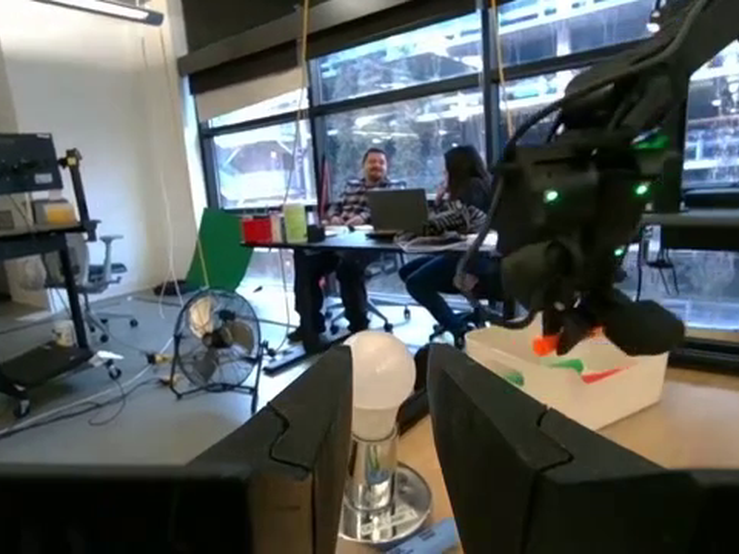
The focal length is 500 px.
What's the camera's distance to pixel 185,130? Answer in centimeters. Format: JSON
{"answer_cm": 486}
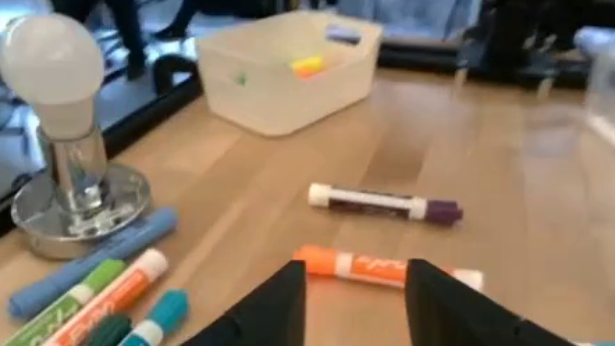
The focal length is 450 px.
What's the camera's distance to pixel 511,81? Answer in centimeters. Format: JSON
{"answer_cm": 60}
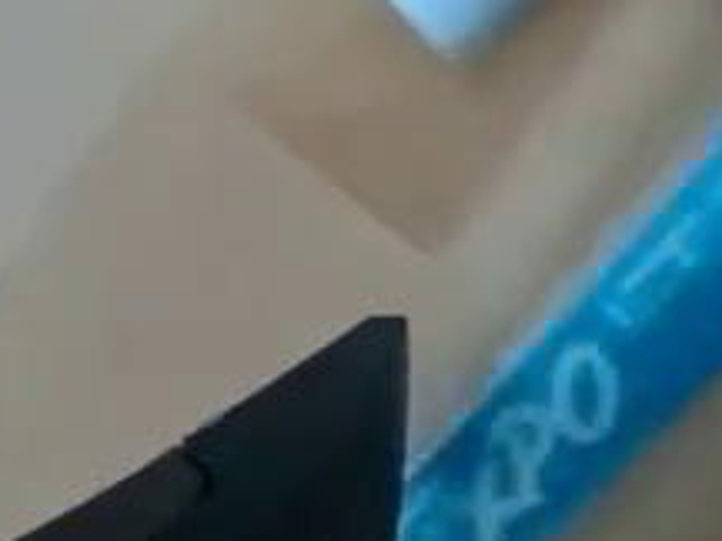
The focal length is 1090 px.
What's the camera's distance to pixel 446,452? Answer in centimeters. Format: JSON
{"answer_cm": 12}
